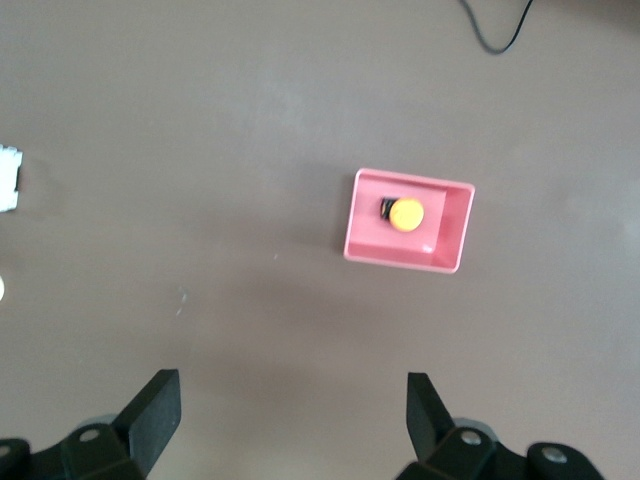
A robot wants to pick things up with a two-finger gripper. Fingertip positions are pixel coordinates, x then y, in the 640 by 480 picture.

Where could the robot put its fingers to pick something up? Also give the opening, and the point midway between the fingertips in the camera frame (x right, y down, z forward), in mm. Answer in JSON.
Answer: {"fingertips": [[403, 243], [406, 275]], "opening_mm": 45, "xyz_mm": [108, 24, 508]}

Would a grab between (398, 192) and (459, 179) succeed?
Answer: No

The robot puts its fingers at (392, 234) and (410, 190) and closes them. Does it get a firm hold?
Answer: Yes

